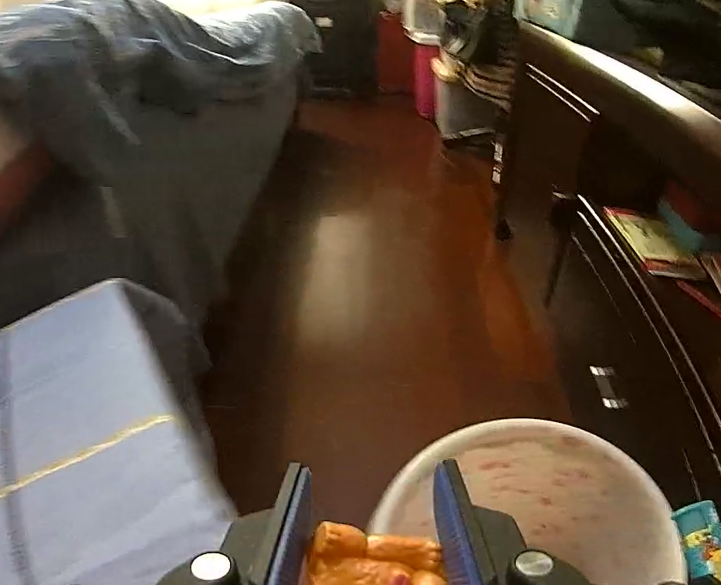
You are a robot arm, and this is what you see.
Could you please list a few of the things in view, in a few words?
Bin, floor, draped cloth, dark wooden furniture
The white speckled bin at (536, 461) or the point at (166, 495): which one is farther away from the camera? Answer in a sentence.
My answer is the white speckled bin at (536, 461).
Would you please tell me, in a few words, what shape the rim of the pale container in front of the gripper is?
Round, like a circle
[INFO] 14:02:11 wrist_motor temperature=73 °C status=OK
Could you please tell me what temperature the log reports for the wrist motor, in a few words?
73 °C
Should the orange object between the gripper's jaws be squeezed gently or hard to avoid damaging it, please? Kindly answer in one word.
Gently
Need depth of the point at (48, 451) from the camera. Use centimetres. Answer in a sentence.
It's roughly 21.6cm from the lens.
